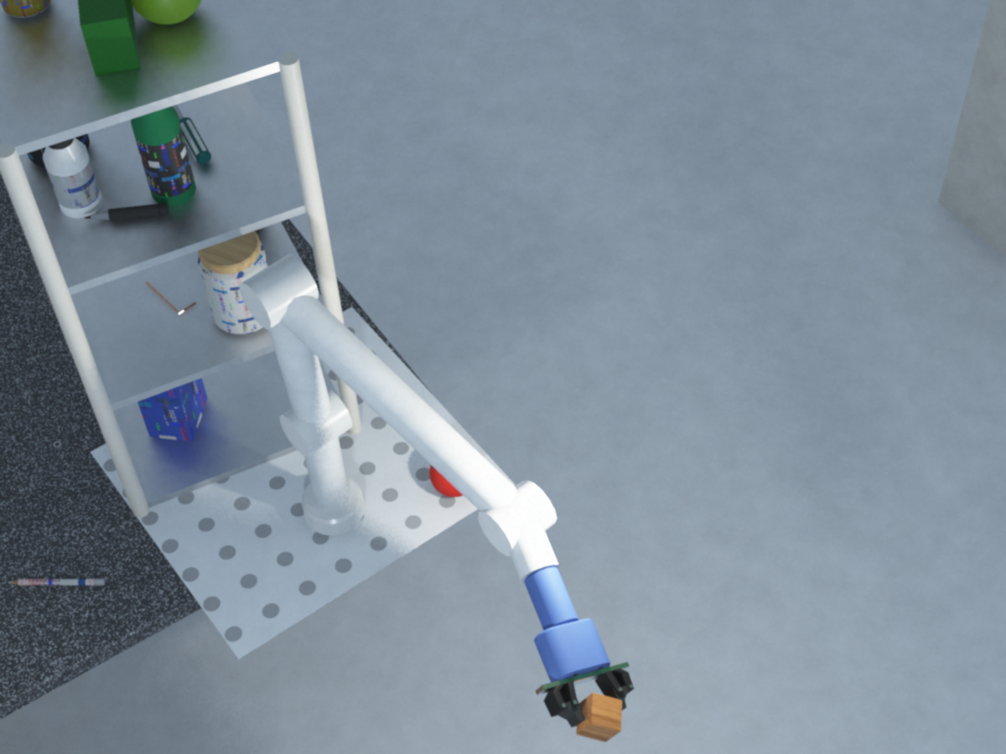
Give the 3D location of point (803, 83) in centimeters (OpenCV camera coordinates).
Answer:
(67.6, -66.1, 355.6)

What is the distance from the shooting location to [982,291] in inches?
124.11

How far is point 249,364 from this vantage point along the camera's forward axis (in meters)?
2.24

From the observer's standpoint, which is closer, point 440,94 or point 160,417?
point 160,417

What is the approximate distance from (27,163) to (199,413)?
1.456 feet

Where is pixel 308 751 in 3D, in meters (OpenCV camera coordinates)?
(-0.317, 0.611, 2.582)

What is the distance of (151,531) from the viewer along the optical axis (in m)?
2.08

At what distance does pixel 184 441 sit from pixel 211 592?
0.794ft

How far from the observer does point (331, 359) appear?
1.77m

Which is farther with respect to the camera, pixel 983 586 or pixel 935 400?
pixel 935 400

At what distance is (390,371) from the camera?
1.78 m

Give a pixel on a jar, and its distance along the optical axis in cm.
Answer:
[226,278], 190.9 cm

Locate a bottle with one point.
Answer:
[73,178]

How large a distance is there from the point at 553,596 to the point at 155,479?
0.65 metres

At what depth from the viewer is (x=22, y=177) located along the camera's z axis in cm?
161.8

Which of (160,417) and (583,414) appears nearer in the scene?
(160,417)

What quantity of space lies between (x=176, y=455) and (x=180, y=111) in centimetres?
48.6

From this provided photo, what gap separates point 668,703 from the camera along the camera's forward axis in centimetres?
261.4

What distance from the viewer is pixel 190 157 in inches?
74.44
